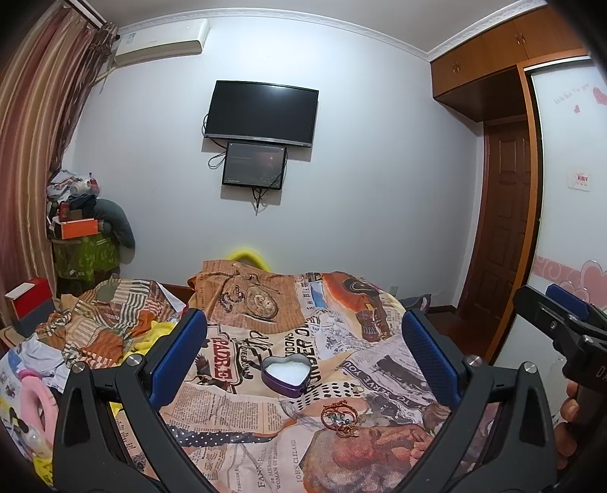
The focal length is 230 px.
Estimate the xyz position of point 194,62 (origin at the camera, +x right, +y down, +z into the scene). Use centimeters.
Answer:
(-83.1, -137.2, 121.0)

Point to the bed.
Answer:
[266,448]

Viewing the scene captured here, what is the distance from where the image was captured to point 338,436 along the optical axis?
238 millimetres

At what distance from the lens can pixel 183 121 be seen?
1314 mm

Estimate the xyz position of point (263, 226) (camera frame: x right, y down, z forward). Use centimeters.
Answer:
(-27.7, -12.1, 157.5)

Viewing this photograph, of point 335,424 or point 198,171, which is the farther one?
point 198,171

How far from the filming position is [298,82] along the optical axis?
1.390 metres

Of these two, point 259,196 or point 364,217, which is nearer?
point 259,196

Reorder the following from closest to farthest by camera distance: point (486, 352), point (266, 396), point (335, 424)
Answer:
point (335, 424), point (266, 396), point (486, 352)

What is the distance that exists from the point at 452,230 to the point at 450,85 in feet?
4.315

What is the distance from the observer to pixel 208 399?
0.309 meters

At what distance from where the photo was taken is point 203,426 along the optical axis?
0.256 metres

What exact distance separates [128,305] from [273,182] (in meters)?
1.107

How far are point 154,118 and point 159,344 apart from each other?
6.058 feet

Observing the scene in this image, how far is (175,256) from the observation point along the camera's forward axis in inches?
59.15

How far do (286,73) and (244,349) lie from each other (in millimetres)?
1721

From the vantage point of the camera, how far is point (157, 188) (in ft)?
4.529

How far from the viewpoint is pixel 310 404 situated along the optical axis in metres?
0.319
